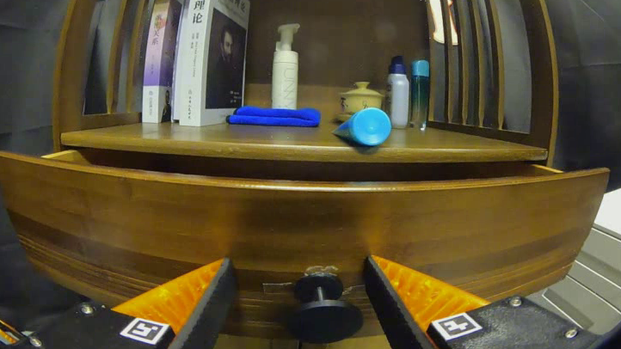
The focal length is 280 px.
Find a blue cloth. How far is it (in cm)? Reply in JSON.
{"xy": [255, 116], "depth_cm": 42.3}
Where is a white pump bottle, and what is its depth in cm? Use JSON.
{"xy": [285, 58], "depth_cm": 45.6}
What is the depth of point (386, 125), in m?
0.211
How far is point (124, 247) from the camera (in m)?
0.139
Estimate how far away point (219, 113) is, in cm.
41.9
